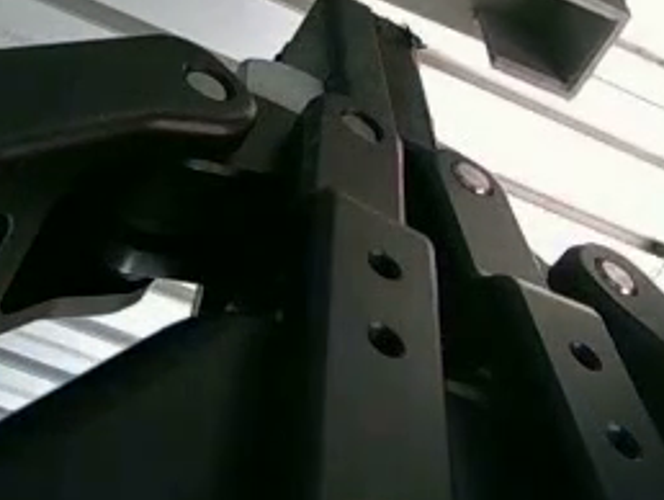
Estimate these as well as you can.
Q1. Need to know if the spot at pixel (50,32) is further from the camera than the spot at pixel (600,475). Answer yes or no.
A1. yes

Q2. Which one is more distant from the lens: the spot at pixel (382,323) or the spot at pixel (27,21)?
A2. spot at pixel (27,21)

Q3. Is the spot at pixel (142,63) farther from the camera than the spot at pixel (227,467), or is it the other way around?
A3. spot at pixel (142,63)

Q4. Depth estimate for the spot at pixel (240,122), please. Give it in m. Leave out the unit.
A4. 0.109

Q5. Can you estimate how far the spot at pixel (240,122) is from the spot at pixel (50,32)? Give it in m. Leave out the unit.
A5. 0.303

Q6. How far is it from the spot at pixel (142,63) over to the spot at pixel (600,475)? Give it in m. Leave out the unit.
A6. 0.061

